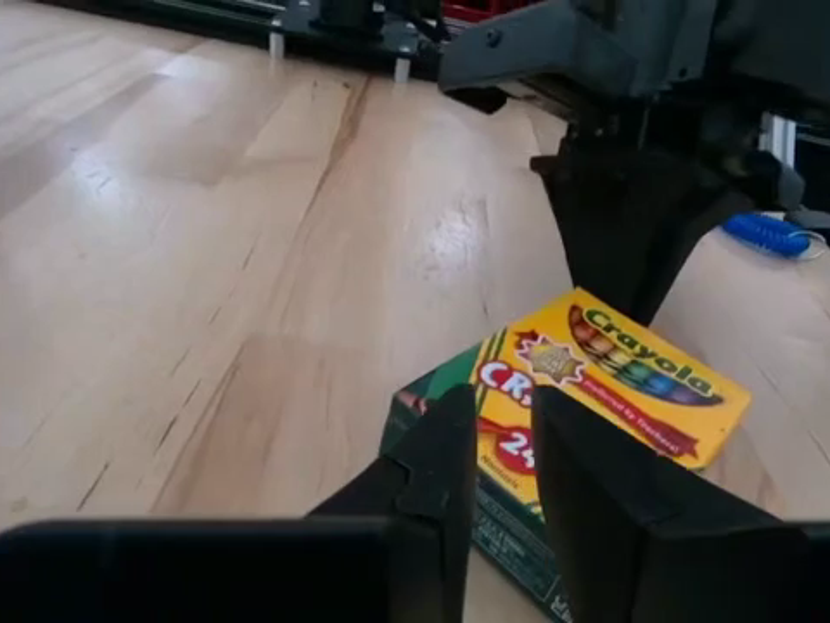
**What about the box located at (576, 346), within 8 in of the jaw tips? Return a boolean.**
True

